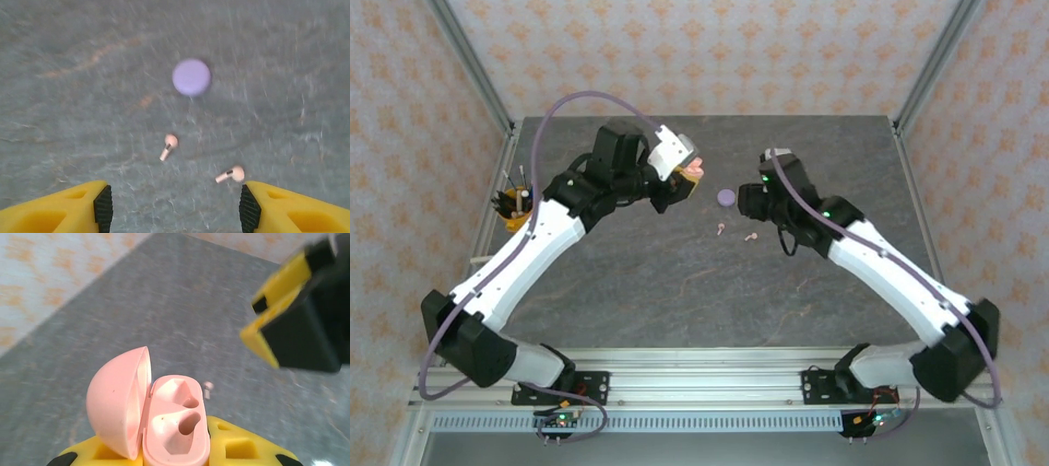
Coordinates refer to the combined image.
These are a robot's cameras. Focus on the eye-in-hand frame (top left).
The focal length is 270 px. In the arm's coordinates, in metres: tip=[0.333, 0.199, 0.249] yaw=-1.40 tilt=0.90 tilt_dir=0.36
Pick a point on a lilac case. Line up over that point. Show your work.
Lilac case: pixel (191, 77)
Spot straight below the gripper: (223, 206)
Error right in the picture ~ -0.028 m
Error up in the picture ~ 0.150 m
Picture right, in the arm's axes = (cos(yaw), sin(yaw)) = (cos(-1.40), sin(-1.40)) = (0.170, -0.985)
Picture up, in the arm's axes = (-sin(yaw), cos(yaw)) = (0.985, 0.170)
Move = error right * picture right + error up * picture up = -0.028 * (0.170, -0.985) + 0.150 * (0.985, 0.170) = (0.143, 0.053) m
Goal = tip + move = (0.333, 0.199) + (0.143, 0.053) = (0.476, 0.252) m
Distance to move = sqrt(0.143**2 + 0.053**2) = 0.153 m
Lined up before moving (within 0.02 m)? 0.153 >= 0.02, so no
